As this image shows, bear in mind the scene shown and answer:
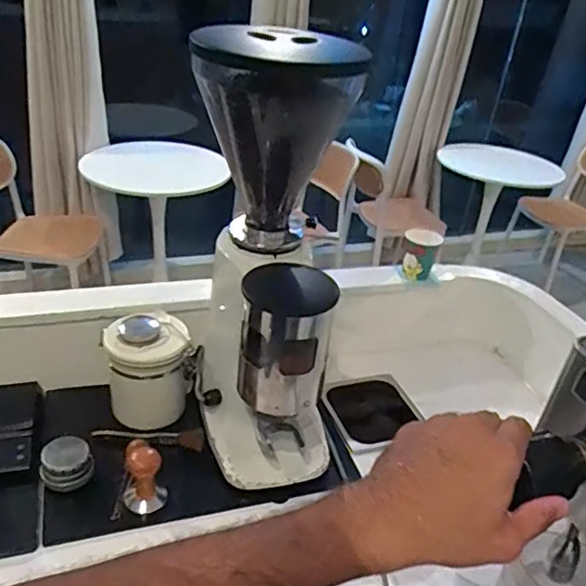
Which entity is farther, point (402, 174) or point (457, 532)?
point (402, 174)

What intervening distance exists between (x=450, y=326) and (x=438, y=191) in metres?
1.695

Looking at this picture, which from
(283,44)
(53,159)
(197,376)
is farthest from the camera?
(53,159)

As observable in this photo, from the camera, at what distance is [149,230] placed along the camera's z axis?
7.591ft

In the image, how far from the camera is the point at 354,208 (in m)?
2.591

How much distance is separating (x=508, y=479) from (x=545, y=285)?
2492 mm

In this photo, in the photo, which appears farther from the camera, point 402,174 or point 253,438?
point 402,174

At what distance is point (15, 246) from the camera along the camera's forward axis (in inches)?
77.14

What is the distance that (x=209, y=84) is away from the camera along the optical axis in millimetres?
684

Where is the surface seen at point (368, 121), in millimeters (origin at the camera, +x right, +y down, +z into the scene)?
(343, -773, 2695)

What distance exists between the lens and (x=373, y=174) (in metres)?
2.325

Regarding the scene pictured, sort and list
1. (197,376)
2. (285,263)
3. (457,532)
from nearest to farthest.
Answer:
(457,532), (285,263), (197,376)

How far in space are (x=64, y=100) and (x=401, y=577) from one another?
2.167 metres

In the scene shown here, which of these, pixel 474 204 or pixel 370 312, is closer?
pixel 370 312

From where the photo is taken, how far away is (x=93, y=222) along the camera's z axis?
202.4 centimetres

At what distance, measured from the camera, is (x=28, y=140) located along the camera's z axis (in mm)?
2337

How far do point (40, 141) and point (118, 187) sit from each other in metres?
0.637

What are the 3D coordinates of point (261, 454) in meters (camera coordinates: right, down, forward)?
(-0.043, 0.226, 0.809)

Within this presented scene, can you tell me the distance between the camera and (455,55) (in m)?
2.368

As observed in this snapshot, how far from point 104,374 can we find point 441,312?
609mm

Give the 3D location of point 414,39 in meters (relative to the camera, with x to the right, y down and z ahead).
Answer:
(0.553, -1.147, 2.712)

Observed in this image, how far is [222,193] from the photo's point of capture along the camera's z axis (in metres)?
2.128

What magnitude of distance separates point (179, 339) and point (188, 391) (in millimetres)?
88
